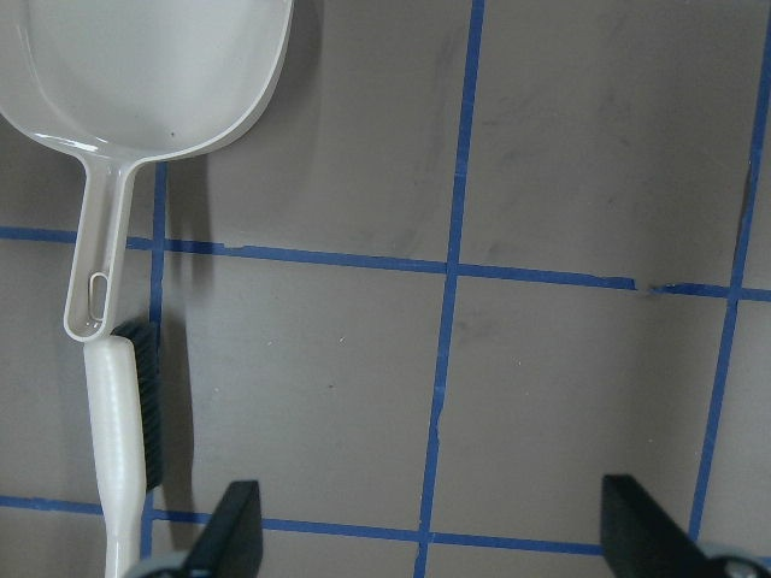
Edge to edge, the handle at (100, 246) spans 0.032 meters.
